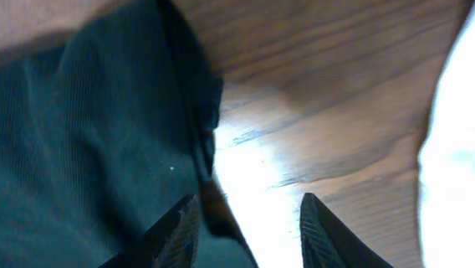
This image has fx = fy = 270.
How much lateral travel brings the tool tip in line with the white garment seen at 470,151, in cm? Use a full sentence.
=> The sideways correction needed to align the end effector with the white garment seen at 470,151 is 10.8 centimetres to the right.
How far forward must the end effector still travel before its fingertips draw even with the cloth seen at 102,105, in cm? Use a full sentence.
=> Along where the gripper points, the separation between its tips and the cloth seen at 102,105 is 4.0 centimetres.
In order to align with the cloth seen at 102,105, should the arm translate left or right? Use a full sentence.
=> Relative to the gripper, the cloth seen at 102,105 is on the left.
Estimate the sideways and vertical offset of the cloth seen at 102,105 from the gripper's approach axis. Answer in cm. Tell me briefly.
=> It's 6.6 centimetres to the left and 2.5 centimetres up.
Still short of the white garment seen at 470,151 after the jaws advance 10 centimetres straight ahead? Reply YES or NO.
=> NO
